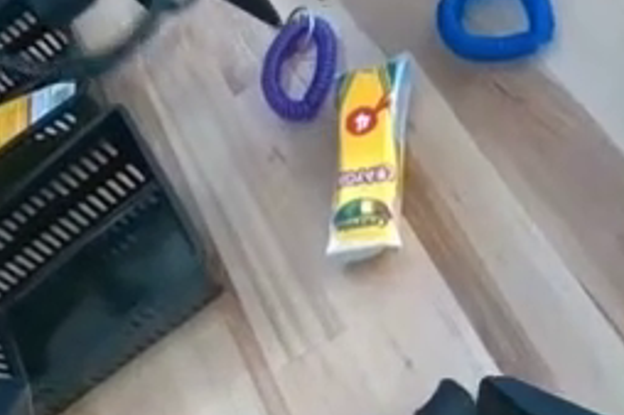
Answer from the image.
Side to side, the width of the yellow packet seen at (372, 89) is about 27 millimeters.
The camera is separated from the yellow packet seen at (372, 89) by 371 millimeters.
